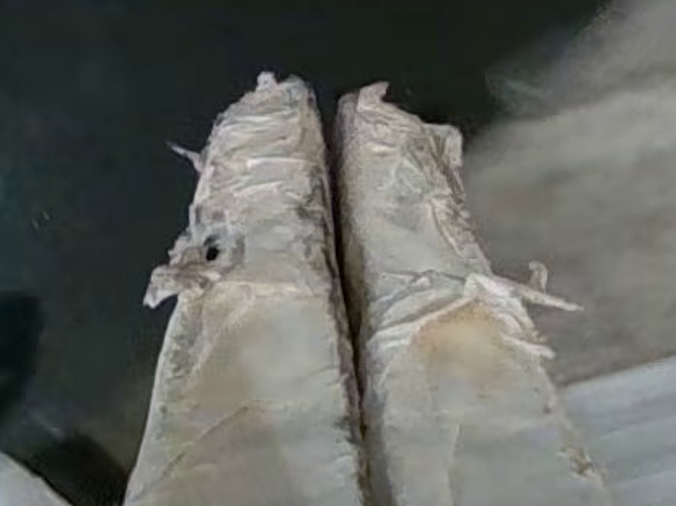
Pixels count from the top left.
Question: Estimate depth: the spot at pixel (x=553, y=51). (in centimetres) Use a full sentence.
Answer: The distance between the lens and the spot at pixel (x=553, y=51) is 28.0 cm.

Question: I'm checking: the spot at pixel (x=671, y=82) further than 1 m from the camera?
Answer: No

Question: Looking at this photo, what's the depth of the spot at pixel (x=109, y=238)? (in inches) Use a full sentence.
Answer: From the viewpoint of this photo, the spot at pixel (x=109, y=238) is 11.4 in away.

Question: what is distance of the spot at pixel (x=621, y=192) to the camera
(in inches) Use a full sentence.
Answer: From the viewpoint of this photo, the spot at pixel (x=621, y=192) is 27.3 in away.

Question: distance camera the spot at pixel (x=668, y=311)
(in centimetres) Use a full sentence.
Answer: The distance from the camera to the spot at pixel (x=668, y=311) is 69.6 cm.

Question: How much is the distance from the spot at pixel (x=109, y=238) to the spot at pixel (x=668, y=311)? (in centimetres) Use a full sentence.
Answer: Measured in 3D, the distance from the spot at pixel (x=109, y=238) to the spot at pixel (x=668, y=311) is 49.0 cm.

